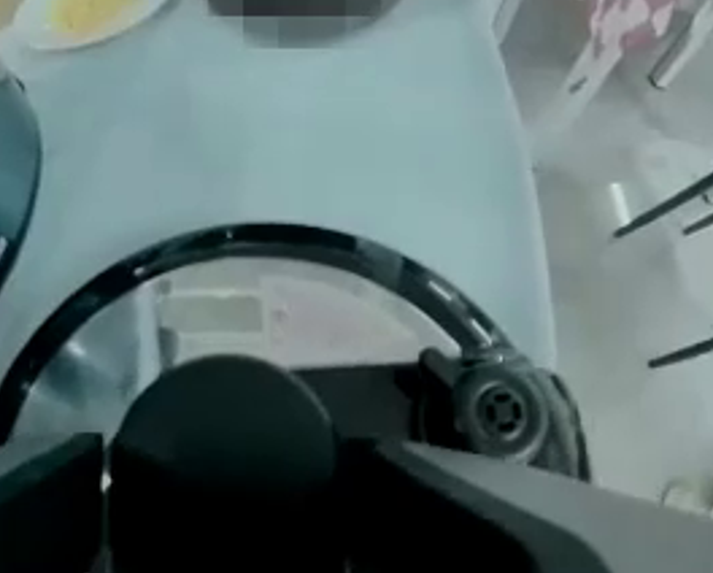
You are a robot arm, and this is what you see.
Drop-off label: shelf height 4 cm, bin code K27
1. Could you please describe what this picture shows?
A close-up view from above shows a curved black band and dark gripper parts over a pale blue surface, with a plate of something yellow at the top left and a light floor on the right.
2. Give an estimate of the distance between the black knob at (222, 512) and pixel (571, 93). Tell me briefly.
Somewhere around 106.2 centimeters.
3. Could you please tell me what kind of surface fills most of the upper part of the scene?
It is a smooth, pale blue tabletop.
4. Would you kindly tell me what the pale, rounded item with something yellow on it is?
It is a plate.
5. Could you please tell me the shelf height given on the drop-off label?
4 cm
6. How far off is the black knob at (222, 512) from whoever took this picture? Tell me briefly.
Looks like 8.8 centimeters.
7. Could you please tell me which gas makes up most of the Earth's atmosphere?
Nitrogen makes up most of the Earth's atmosphere.
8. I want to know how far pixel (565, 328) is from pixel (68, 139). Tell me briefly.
Approximately 109.3 centimeters.
